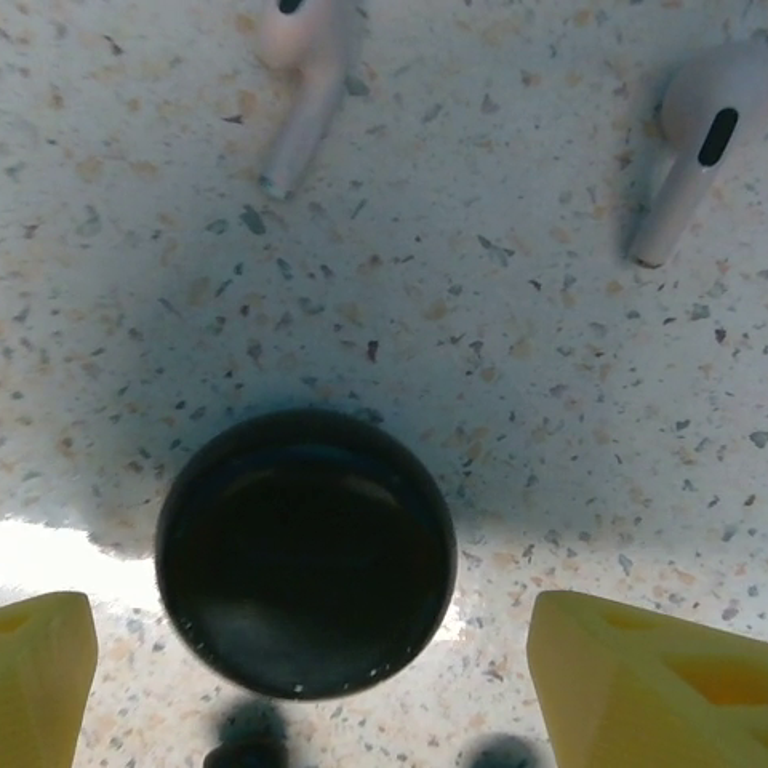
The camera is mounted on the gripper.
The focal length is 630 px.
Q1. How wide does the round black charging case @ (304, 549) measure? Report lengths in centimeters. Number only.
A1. 4.9

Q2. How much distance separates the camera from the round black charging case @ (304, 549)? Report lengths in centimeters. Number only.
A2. 9.9

